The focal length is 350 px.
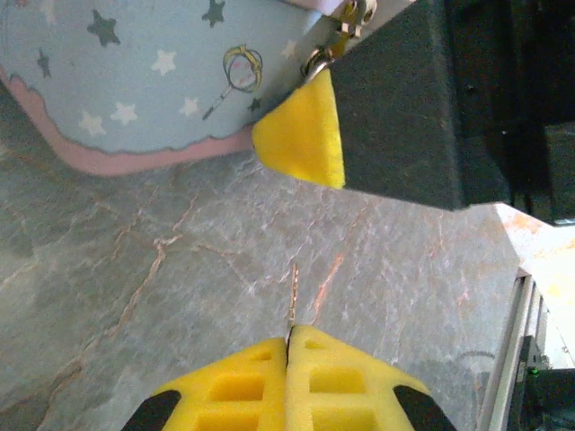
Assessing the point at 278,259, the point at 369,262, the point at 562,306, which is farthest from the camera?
the point at 562,306

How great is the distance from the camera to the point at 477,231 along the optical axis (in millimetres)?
515

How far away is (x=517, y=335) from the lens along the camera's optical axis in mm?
481

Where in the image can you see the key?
[294,291]

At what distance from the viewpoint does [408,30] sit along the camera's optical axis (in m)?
0.09

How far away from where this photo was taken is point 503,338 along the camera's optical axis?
455 mm

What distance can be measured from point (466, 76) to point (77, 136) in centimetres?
11.5

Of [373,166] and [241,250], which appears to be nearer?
[373,166]

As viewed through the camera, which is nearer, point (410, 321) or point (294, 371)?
point (294, 371)

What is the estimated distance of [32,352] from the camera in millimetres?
113

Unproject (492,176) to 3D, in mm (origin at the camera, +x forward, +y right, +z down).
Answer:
(98, 59, -11)

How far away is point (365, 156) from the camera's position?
0.10 metres

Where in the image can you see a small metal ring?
(314,63)

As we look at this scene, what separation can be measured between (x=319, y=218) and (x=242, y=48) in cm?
15.1

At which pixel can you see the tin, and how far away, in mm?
[136, 81], 103 mm

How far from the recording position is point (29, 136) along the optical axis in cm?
13.4

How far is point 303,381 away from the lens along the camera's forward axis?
66mm

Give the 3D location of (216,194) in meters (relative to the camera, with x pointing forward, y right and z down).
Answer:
(0.190, -0.036, -0.012)

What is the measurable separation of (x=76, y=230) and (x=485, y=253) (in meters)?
0.52

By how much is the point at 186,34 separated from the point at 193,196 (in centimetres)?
9.0
